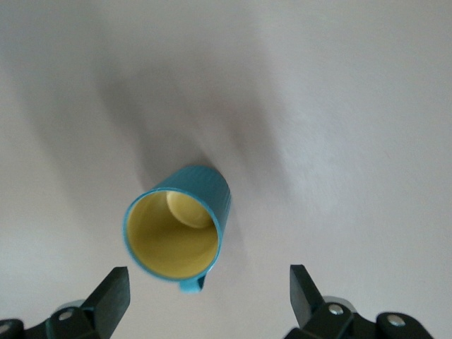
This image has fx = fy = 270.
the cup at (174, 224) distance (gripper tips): 13.8 centimeters
